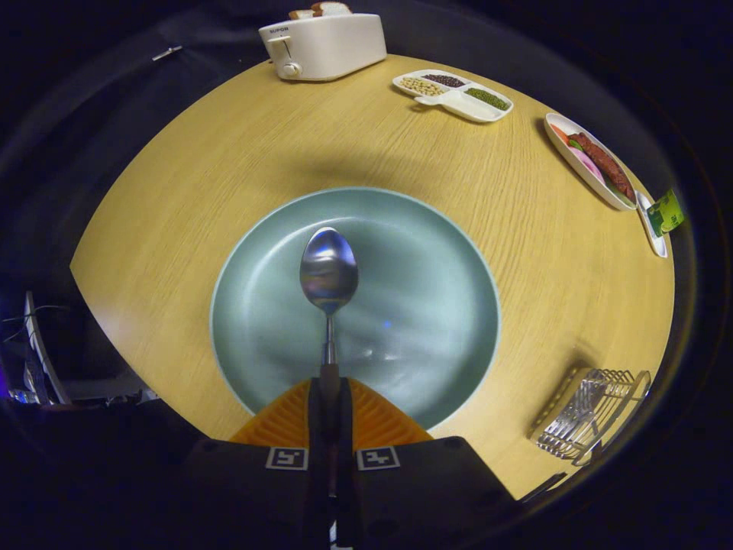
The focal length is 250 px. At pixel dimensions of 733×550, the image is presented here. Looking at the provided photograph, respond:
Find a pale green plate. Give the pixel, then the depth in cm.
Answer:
(434, 305), 17.2 cm

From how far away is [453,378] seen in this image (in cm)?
15.4

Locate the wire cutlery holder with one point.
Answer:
(590,412)

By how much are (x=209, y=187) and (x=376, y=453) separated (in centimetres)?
29.7

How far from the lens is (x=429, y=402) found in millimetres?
150

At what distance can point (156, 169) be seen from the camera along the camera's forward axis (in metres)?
0.243

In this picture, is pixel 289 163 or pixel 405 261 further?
pixel 289 163

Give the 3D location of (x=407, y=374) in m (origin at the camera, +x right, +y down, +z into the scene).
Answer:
(0.030, 0.078, 0.159)

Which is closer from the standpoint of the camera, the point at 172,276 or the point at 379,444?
the point at 379,444

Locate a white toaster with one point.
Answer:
[323,46]

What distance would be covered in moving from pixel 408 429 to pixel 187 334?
0.201 meters

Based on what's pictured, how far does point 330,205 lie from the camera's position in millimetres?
179

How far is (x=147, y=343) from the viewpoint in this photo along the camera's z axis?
0.567 ft

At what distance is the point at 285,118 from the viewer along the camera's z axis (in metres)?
0.251

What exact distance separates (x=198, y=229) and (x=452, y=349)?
0.258m

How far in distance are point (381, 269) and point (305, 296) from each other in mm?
59

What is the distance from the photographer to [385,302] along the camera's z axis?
17.4 cm

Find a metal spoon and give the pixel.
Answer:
[328,272]

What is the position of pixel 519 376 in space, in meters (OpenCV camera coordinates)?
(0.129, 0.091, 0.161)

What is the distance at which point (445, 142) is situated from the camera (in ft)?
0.753

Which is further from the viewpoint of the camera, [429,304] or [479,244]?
[479,244]
